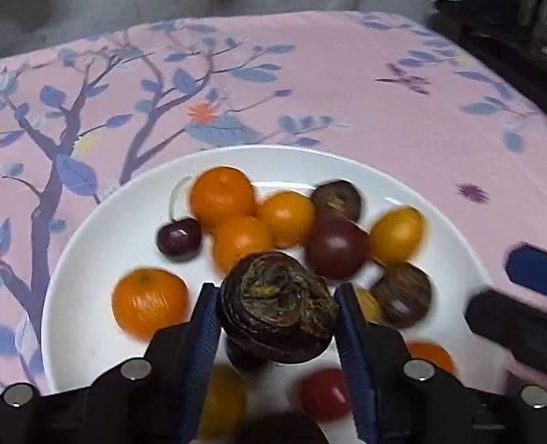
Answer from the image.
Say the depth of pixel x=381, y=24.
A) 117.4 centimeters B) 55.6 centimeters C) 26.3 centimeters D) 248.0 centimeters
B
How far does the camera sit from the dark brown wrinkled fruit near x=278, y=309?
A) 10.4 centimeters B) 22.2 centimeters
A
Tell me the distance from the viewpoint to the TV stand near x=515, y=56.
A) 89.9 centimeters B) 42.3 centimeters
A
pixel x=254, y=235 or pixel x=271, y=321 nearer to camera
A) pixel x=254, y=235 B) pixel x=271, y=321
B
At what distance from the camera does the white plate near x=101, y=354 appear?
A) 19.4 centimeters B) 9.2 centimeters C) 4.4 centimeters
A
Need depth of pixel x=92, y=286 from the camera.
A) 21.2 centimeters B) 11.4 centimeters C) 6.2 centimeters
A
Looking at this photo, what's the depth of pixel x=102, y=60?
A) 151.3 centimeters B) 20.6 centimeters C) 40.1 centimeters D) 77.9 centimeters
C
